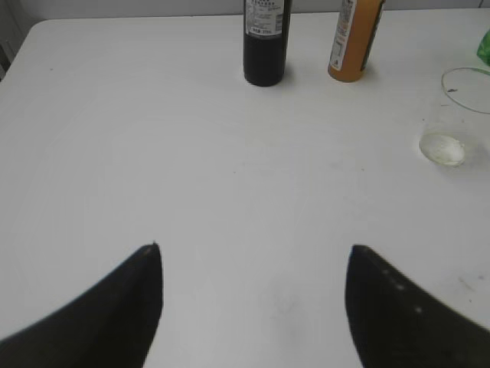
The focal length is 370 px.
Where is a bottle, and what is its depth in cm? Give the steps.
Position in the image: (360, 15)
Endpoints: (335, 34), (372, 42)
Span in pixels = √((372 − 335)² + (42 − 34)²) = 38 px
Real span ≈ 4.8 cm
Distance = focal length × real span ÷ span in pixels = 370 × 4.8 ÷ 38 = 46.7 cm
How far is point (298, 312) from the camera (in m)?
0.312
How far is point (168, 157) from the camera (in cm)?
43.1
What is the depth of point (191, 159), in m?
0.428
